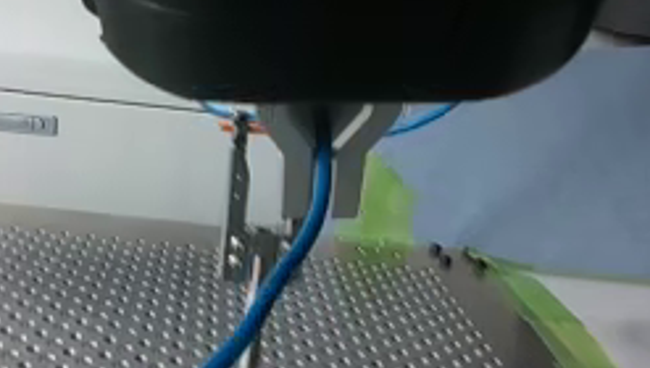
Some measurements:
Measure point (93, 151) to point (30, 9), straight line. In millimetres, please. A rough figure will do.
358
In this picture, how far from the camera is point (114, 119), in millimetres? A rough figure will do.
1103
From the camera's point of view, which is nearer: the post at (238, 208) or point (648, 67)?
post at (238, 208)
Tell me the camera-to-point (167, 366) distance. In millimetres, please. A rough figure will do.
446
